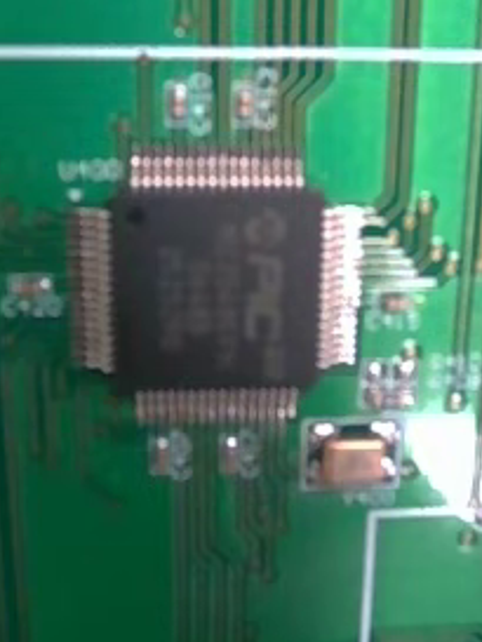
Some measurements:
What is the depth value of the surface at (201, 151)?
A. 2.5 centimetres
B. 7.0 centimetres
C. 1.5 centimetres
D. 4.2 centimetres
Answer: D.
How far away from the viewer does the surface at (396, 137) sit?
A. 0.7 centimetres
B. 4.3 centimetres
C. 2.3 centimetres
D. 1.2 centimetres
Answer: B.
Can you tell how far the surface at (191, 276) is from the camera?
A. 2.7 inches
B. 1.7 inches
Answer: B.
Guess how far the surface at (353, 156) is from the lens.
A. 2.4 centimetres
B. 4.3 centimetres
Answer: B.
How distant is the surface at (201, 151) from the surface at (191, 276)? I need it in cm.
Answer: 0.6 centimetres.
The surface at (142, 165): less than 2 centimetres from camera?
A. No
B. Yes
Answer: A.
